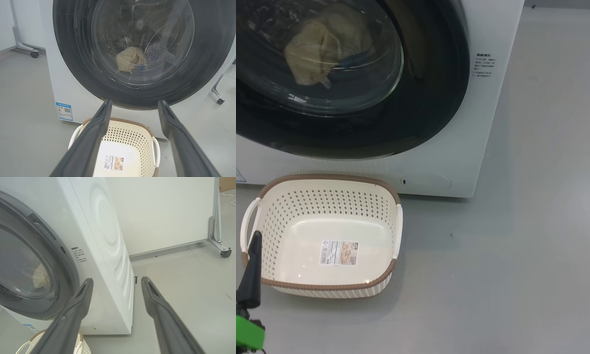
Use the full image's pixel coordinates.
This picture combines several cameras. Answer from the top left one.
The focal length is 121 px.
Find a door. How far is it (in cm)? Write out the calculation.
Position in the image: (210, 61)
Opposite edges: (61, 55), (227, 55)
Size in pixels = 227 - 61 = 166 px
Actual size ≈ 47.2 cm
Distance from the camera = focal length * actual size / size in pixels = 121 * 47.2 / 166 = 34.4 cm
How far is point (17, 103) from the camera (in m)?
0.631
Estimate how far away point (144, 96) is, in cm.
43.0
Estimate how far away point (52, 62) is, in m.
0.406
